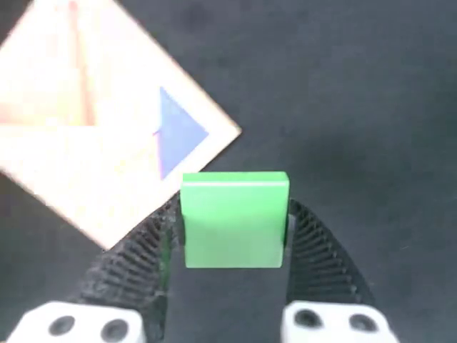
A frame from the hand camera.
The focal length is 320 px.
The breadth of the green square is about 3.9 cm.
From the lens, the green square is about 12.4 cm away.
